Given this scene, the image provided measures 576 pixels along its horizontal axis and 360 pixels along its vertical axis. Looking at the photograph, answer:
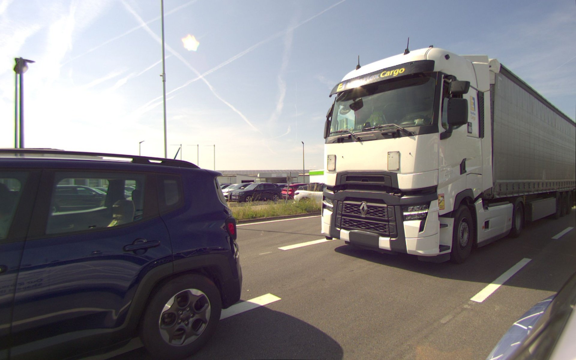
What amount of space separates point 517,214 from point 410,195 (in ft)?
16.8

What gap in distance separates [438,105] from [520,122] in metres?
3.66

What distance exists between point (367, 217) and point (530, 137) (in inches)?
241

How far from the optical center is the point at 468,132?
5292 millimetres

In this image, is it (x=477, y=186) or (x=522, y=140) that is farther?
(x=522, y=140)

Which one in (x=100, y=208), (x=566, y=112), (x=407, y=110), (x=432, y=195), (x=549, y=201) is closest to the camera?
(x=100, y=208)

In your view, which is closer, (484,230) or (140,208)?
(140,208)

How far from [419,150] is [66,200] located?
180 inches

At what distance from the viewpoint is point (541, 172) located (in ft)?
29.1

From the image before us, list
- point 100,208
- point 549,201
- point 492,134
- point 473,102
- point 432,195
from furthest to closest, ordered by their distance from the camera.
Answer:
point 549,201
point 492,134
point 473,102
point 432,195
point 100,208

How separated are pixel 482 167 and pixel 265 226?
5.85 meters

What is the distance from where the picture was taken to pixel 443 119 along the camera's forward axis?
17.7ft

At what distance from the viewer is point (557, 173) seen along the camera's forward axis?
10.4 m

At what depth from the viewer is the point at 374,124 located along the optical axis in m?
5.55

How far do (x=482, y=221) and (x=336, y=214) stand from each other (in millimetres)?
2848

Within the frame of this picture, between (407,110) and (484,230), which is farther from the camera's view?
(407,110)

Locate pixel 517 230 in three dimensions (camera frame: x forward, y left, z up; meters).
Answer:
(7.59, -5.96, -1.32)

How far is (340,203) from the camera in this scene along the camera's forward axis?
5.93 metres

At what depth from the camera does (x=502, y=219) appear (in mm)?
6560

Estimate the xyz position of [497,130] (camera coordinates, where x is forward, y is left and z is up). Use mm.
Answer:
(6361, -4557, 946)

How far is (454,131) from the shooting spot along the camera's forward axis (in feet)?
16.3

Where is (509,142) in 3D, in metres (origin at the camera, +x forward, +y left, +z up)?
(6.84, -5.17, 0.76)

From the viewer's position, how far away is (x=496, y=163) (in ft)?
21.0
